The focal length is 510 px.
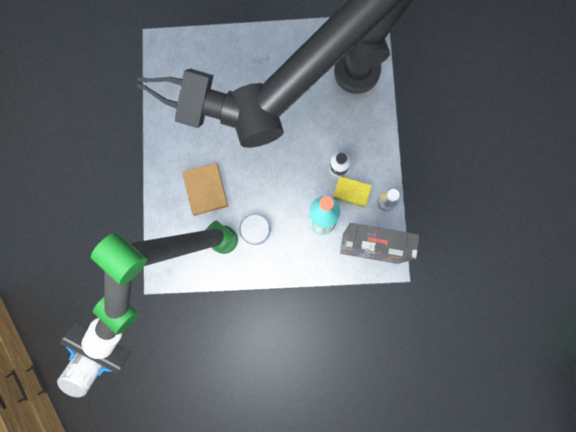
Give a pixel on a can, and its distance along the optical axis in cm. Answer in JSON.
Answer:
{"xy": [255, 229], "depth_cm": 138.3}

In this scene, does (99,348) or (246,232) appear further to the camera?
(246,232)

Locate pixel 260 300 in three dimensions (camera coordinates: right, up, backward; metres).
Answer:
(-0.113, -0.346, -2.072)

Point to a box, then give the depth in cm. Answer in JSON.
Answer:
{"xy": [204, 189], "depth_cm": 140.9}

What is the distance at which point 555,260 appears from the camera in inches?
80.84

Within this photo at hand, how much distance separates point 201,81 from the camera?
1.10m

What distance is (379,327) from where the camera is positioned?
80.28 inches

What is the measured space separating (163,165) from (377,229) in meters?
0.66

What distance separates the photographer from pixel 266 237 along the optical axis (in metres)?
1.38

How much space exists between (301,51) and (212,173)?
484mm

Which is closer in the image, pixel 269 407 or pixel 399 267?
pixel 399 267

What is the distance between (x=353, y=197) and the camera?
4.562 feet

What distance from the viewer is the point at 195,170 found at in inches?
55.84

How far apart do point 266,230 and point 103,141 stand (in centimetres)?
115.9

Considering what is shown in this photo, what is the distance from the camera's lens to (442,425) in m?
1.98

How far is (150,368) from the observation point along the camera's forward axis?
2.05 m

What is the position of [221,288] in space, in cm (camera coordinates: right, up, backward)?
(-18.4, -20.0, -139.8)

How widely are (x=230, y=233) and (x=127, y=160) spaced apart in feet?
3.50

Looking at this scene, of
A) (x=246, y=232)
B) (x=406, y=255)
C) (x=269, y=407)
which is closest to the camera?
(x=406, y=255)

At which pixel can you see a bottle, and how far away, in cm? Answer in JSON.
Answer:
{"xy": [389, 199], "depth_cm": 131.3}
